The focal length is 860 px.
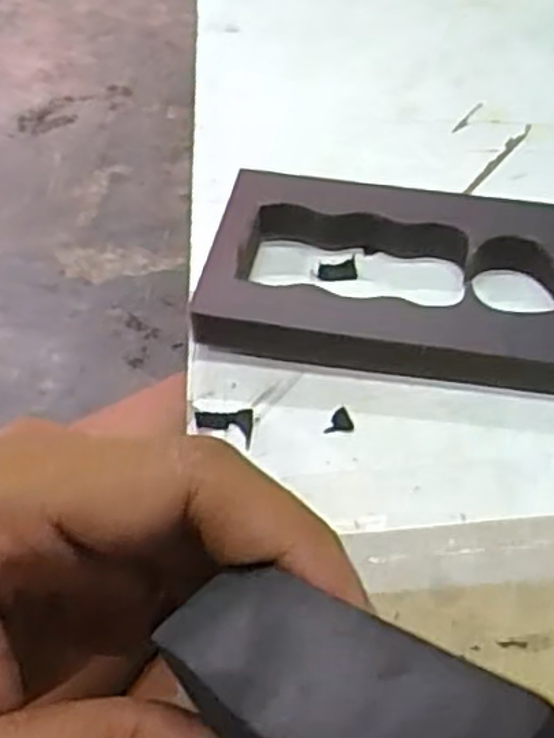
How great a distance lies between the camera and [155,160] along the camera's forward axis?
4.568 feet

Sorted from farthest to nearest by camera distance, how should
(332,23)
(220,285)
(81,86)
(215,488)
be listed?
(81,86), (332,23), (220,285), (215,488)

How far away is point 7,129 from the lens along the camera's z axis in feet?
4.913

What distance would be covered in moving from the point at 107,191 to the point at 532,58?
1048 millimetres

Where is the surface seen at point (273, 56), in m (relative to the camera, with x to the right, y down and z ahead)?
(-0.002, -0.159, 0.435)

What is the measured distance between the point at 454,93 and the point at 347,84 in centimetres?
5.2

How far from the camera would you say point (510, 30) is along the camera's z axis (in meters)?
0.420

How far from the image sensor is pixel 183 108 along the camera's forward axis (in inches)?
57.73

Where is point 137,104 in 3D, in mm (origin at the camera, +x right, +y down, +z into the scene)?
(-241, -459, 1498)

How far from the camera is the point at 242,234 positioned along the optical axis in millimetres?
322

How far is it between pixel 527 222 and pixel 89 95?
134.5cm

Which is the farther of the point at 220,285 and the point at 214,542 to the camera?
the point at 220,285

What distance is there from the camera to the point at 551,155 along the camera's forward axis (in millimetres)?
365

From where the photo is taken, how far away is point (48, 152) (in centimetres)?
146.9

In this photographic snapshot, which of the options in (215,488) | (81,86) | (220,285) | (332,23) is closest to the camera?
(215,488)

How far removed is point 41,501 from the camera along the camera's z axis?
0.145 meters

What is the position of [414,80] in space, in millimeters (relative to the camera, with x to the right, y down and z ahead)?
(66, -138, 405)

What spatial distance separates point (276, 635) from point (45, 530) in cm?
4.2

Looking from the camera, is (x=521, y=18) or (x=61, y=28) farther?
(x=61, y=28)

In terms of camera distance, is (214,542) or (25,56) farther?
(25,56)

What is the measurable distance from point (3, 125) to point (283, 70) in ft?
3.956

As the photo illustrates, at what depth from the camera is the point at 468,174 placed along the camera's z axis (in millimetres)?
366

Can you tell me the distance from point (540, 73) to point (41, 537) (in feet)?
1.139
